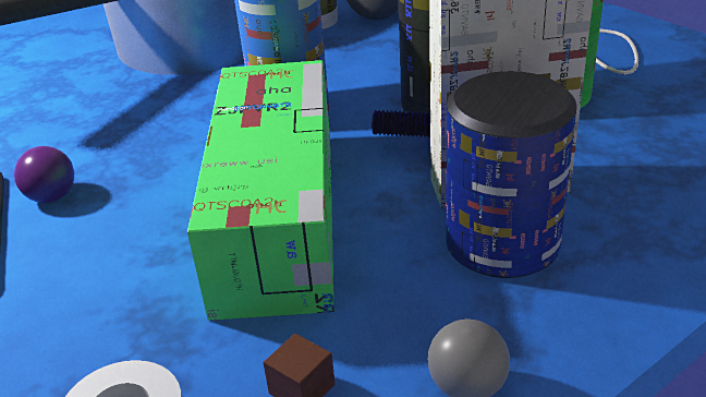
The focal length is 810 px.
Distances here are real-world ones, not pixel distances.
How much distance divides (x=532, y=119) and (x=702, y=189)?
0.634 feet

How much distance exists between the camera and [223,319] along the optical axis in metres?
0.491

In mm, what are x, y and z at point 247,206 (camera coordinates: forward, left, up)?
(466, 61, -5)

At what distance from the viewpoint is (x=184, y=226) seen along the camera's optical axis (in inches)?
22.52

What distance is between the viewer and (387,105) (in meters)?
0.695

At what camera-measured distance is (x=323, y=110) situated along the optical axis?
553 mm

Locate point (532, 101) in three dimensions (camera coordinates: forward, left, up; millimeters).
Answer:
(463, -102, 55)

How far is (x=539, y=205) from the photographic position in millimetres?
472

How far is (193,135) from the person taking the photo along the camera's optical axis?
674mm

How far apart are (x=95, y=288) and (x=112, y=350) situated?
6.2 centimetres

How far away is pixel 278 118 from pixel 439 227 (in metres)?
0.133

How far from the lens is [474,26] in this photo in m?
0.492

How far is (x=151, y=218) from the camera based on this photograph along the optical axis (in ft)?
1.910

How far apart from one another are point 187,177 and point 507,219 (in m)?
0.266
